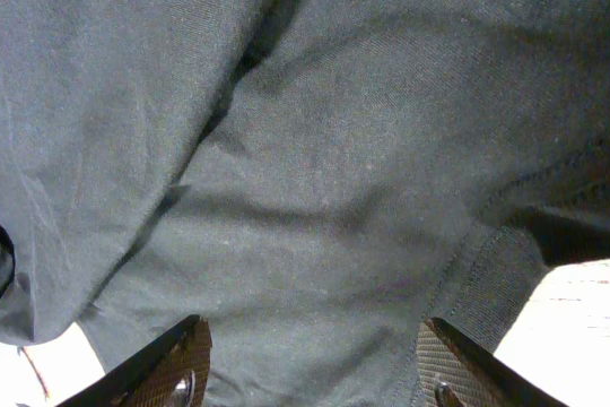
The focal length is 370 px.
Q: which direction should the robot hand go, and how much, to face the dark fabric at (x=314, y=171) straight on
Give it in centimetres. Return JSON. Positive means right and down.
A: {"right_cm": 0.0, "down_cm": -2.0}
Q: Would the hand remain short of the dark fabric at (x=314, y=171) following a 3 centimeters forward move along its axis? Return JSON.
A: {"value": true}
